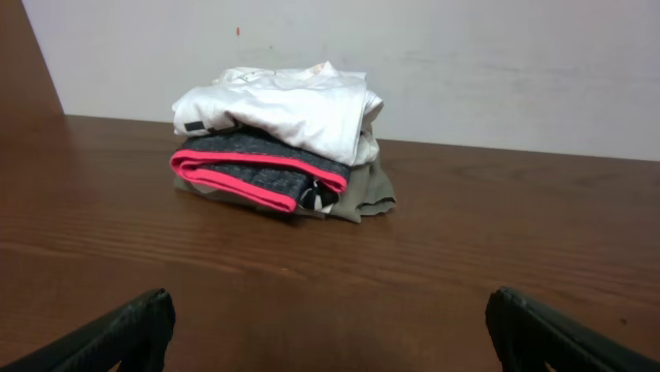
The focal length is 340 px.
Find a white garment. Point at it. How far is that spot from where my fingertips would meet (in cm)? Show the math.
Where the fingertips would meet: pixel (329, 305), depth: about 9.5 cm
White garment: pixel (307, 104), depth: about 34.3 cm
Forward = object depth - fingertip depth = 34.3 - 9.5 = 24.8 cm
Right of the fingertips: about -2.4 cm
Down from the fingertips: about -11.7 cm
Straight-line distance = sqrt(forward^2 + right^2 + down^2) = sqrt(24.8^2 + (-2.4)^2 + (-11.7)^2) = 27.5 cm
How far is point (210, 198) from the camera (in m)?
0.42
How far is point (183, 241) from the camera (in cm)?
35.7
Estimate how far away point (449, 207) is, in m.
0.44
